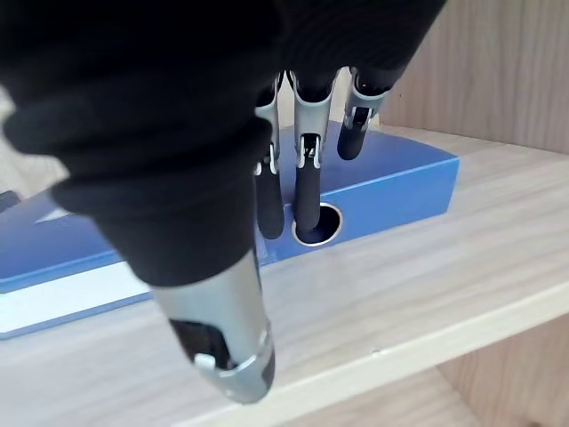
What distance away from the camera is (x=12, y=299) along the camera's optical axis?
147 mm

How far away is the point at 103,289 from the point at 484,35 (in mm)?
360

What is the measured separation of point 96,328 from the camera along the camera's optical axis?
159 millimetres

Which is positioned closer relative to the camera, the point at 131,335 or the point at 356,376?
the point at 356,376

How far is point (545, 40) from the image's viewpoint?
193 millimetres

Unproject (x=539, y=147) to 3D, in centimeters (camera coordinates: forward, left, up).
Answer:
(22.2, -22.1, 6.4)

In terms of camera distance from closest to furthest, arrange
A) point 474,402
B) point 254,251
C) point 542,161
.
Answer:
1. point 254,251
2. point 542,161
3. point 474,402

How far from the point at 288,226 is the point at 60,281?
129mm

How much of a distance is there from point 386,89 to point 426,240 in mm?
95

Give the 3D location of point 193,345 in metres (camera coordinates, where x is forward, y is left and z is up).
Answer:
(0.066, 0.020, -0.030)

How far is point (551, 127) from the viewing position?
0.209 m

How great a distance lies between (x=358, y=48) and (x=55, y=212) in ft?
0.819

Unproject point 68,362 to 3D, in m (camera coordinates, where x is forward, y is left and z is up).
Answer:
(0.145, 0.112, -0.075)

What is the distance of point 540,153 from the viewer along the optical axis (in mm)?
218

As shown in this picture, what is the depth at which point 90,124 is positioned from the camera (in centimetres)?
4.1

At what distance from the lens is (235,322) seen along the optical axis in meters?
0.066

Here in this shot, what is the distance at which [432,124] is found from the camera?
326mm

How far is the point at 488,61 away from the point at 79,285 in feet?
1.193

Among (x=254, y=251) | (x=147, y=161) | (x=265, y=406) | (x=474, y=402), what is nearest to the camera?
(x=147, y=161)

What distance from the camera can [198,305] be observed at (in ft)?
0.201

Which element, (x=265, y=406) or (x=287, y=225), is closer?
(x=265, y=406)

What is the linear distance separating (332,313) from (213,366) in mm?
78

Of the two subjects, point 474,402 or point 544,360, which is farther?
point 474,402
